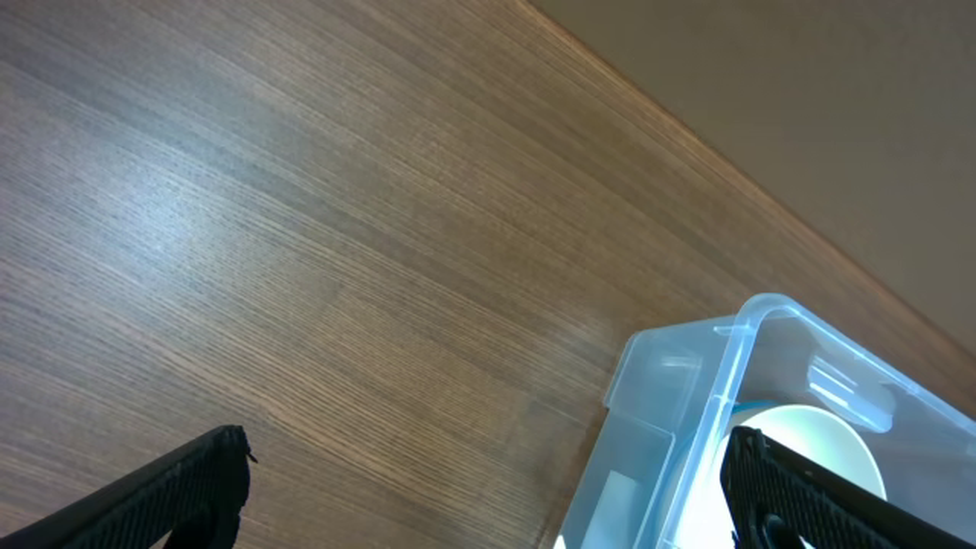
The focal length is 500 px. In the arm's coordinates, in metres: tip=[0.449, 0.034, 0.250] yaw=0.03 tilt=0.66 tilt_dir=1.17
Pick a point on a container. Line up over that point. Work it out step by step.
Container: at (767, 356)
Going straight down, the gripper lands at: (371, 373)
Gap right in the image ≈ 0.277 m
Gap up in the image ≈ 0.013 m
Image right, in the arm's axes = (cos(yaw), sin(yaw)) = (cos(0.03), sin(0.03)) = (1.000, 0.030)
Image up, in the arm's axes = (-sin(yaw), cos(yaw)) = (-0.030, 1.000)
Move = gap right × image right + gap up × image up = 0.277 × (1.000, 0.030) + 0.013 × (-0.030, 1.000) = (0.277, 0.021) m
New position = tip + move = (0.449, 0.034) + (0.277, 0.021) = (0.726, 0.055) m
Distance to move = √(0.277² + 0.021²) = 0.278 m
Lined up before the move (within 0.02 m)? 0.278 ≥ 0.02, so no
